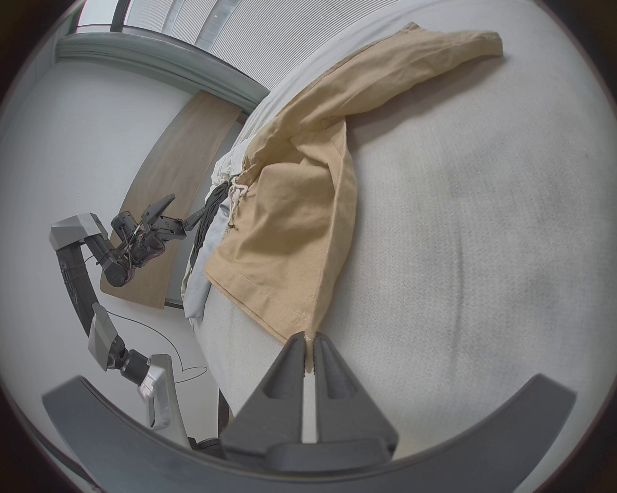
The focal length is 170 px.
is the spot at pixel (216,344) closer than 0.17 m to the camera nope
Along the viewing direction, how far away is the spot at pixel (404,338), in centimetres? 7.2
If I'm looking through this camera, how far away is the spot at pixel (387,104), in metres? 0.117
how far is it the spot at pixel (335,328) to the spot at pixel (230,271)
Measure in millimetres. 119
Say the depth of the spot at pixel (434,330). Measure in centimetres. 6.3
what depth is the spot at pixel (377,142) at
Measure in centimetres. 11.9
